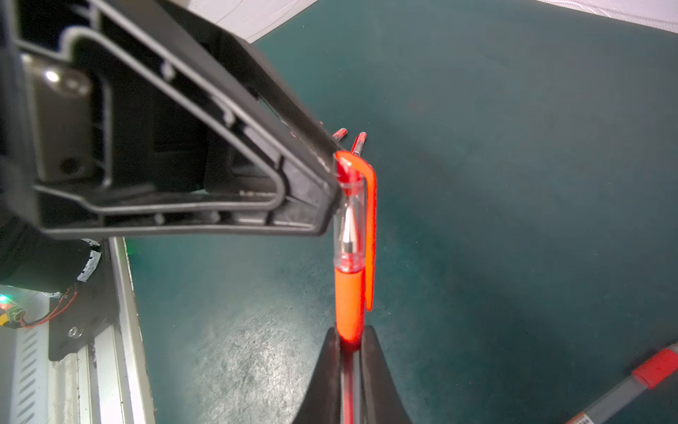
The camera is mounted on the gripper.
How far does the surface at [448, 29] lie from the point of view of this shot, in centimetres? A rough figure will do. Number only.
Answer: 42
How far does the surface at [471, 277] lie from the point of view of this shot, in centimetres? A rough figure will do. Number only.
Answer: 22
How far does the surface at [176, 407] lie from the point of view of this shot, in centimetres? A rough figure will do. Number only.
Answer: 22
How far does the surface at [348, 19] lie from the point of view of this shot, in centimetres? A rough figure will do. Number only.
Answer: 50
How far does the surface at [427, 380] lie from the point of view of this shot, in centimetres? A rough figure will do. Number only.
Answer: 19
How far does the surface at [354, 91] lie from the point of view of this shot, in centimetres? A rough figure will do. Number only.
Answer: 38
